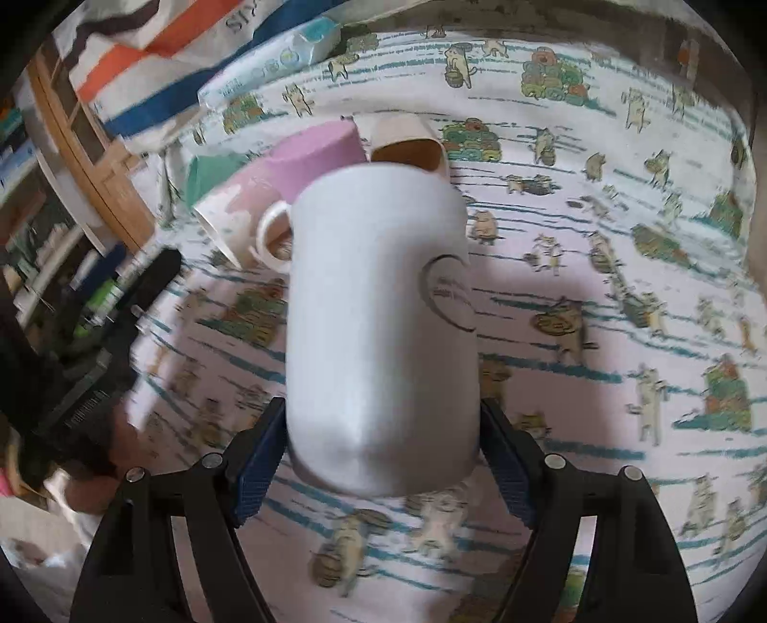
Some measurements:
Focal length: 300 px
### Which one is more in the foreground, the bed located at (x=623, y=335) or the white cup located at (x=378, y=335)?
The white cup.

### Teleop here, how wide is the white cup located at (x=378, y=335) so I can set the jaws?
7 cm.

